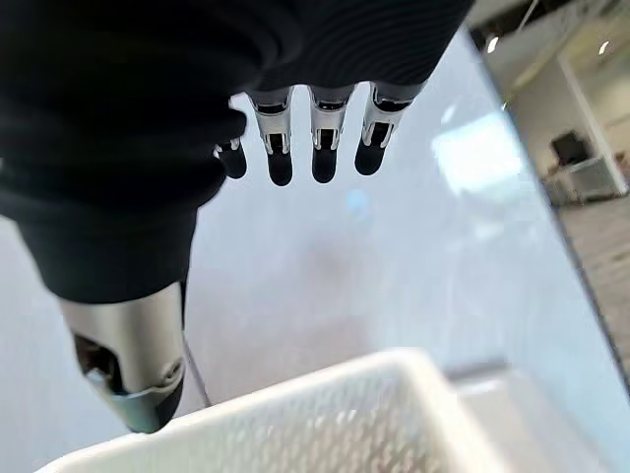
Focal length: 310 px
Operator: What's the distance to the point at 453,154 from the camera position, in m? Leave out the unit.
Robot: 0.441
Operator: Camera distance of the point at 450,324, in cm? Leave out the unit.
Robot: 44.3
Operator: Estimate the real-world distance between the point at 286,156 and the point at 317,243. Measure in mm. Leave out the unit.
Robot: 333
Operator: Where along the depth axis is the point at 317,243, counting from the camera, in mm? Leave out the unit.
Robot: 491
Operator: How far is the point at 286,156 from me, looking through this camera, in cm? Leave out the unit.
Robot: 16.2
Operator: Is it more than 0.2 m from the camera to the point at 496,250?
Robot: Yes
